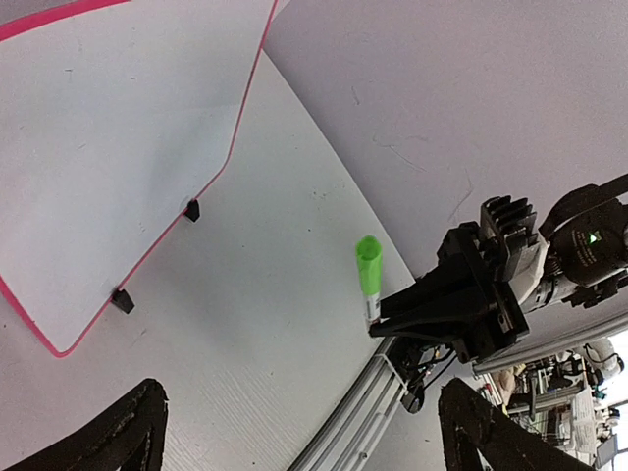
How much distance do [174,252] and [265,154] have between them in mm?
270

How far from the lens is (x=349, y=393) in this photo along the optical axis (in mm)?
478

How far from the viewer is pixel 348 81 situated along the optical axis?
71.4 cm

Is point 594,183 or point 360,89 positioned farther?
point 360,89

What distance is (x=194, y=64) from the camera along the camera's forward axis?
24.1cm

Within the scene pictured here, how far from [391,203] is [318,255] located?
281 millimetres

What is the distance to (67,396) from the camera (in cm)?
24.1

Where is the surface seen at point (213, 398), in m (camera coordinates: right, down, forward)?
(-0.107, 0.196, 0.344)

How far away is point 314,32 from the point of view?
0.711 m

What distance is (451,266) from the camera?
0.756ft

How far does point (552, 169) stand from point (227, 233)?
621 mm

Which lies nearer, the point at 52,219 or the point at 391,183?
the point at 52,219

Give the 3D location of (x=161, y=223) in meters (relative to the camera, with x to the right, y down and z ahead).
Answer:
(-0.162, -0.007, 0.352)

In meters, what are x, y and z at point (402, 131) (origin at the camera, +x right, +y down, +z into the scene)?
(0.212, -0.213, 0.688)

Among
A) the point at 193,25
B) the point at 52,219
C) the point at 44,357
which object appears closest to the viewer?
the point at 52,219

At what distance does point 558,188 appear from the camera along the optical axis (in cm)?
53.9

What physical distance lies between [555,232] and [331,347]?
14.53 inches

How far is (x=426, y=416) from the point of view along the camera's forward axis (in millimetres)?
560

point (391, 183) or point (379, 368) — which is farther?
point (391, 183)

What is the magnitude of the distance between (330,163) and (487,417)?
0.679 m

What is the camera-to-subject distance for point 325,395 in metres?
0.448

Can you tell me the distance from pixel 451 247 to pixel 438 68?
52.2cm

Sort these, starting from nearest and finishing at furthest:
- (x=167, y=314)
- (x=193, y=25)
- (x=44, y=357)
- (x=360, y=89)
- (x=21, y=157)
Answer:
1. (x=21, y=157)
2. (x=193, y=25)
3. (x=44, y=357)
4. (x=167, y=314)
5. (x=360, y=89)
